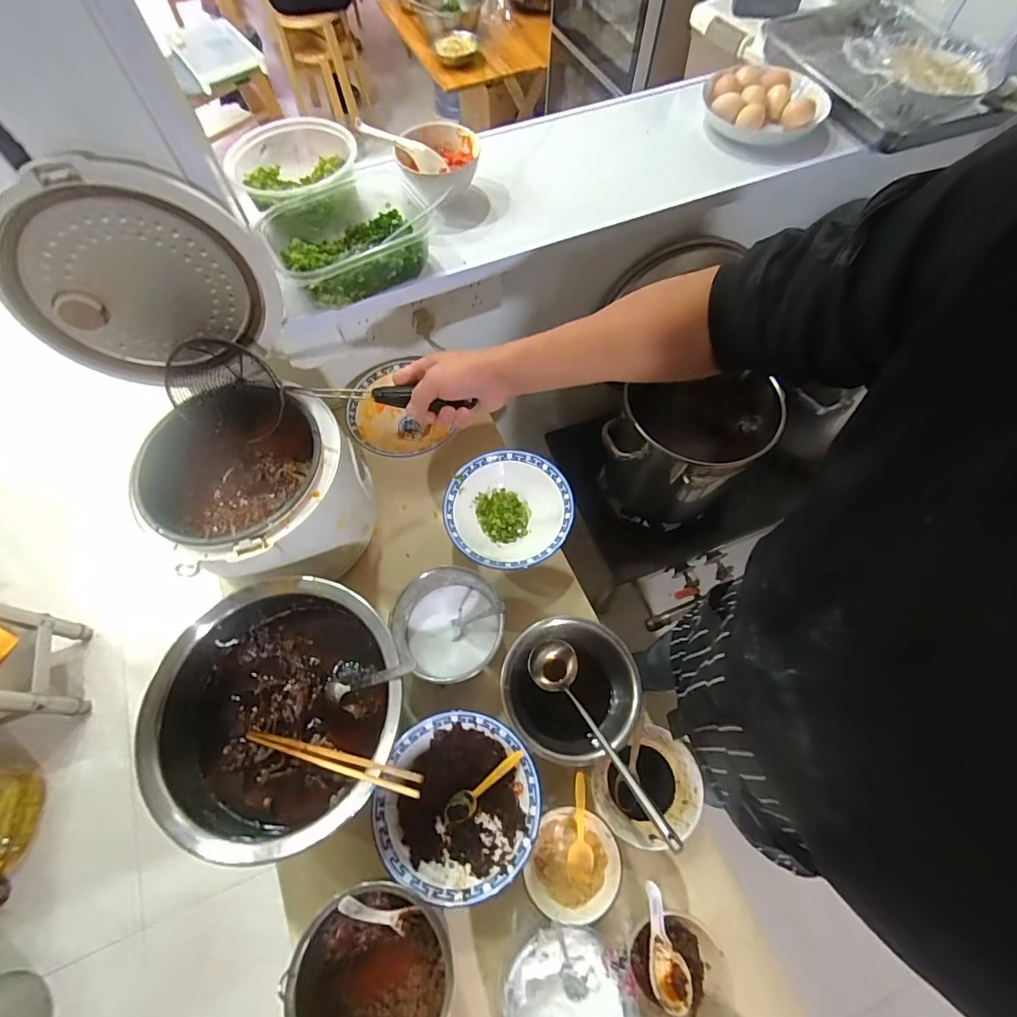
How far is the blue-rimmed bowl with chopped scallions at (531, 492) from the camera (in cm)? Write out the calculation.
Endpoints: (441, 510), (574, 510)
Actual size ≈ 20.7 cm
Apparent size = 574 - 441 = 133 px
Focal length ≈ 480 px
Distance from the camera = focal length × actual size / apparent size = 480 × 20.7 / 133 = 74.7 cm
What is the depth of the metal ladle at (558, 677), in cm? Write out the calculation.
Endpoints: (555, 641), (674, 851)
Actual size ≈ 29.5 cm
Apparent size = √((674 - 555)² + (851 - 641)²) = 241 px
Distance from the camera = focal length × actual size / apparent size = 480 × 29.5 / 241 = 58.8 cm
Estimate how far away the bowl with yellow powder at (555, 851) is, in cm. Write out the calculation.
Endpoints: (573, 807), (573, 926)
Actual size ≈ 14.2 cm
Apparent size = 926 - 807 = 119 px
Distance from the camera = focal length × actual size / apparent size = 480 × 14.2 / 119 = 57.3 cm
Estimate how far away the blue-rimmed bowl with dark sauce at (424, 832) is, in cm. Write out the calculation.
Endpoints: (456, 709), (456, 908)
Actual size ≈ 24.3 cm
Apparent size = 908 - 709 = 199 px
Distance from the camera = focal length × actual size / apparent size = 480 × 24.3 / 199 = 58.6 cm
